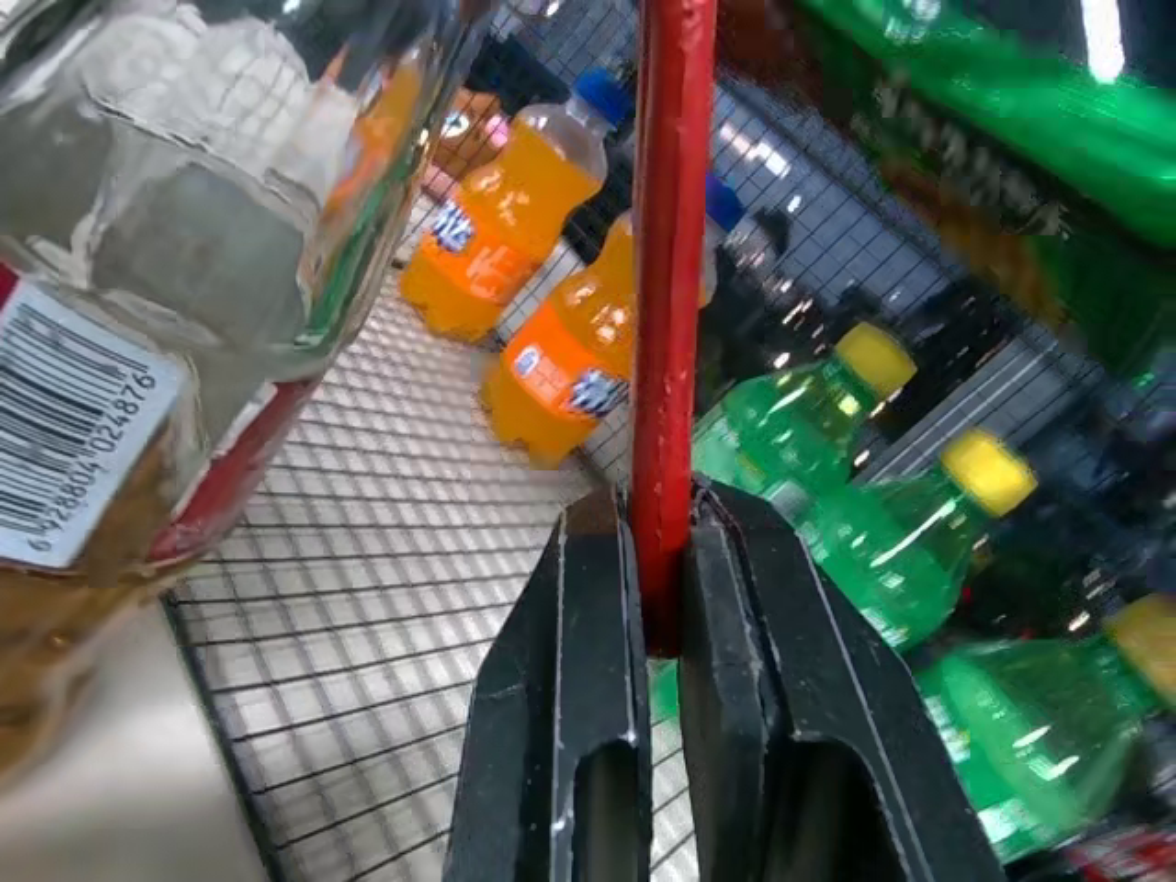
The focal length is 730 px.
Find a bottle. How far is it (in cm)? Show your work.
Pixel: (497, 230)
Opposite edges: (477, 170), (559, 232)
Apparent span = sqrt((559 - 477)^2 + (232 - 170)^2) = 103 px
Actual span: about 5.5 cm
Depth = focal length * actual span / apparent span = 730 * 5.5 / 103 = 39.0 cm
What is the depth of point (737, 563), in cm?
7.6
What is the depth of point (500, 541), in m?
0.30
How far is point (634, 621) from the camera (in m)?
0.07
